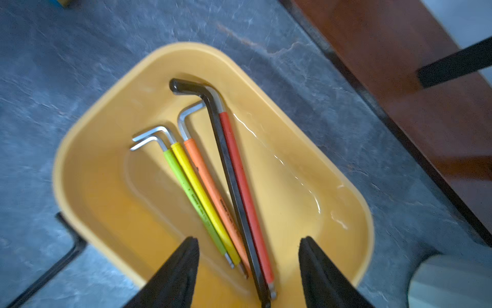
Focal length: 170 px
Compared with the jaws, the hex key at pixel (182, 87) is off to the left.
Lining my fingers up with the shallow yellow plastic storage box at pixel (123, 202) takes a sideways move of 116 millimetres left.
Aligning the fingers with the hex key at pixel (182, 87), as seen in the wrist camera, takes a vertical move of 66 millimetres up.
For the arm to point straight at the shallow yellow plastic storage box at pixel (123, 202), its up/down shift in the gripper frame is 25 millimetres down.
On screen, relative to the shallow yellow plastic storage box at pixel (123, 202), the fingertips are lower.
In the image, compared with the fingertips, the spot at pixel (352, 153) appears higher.
